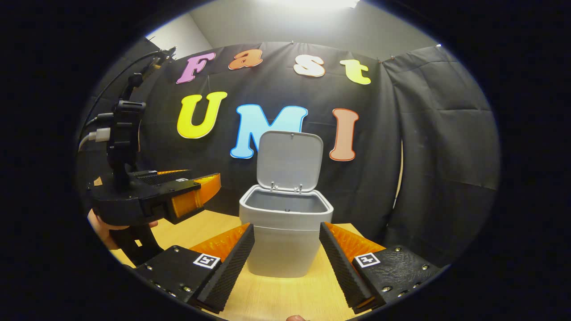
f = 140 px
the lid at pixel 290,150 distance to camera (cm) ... 41.9
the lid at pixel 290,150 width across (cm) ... 19.6
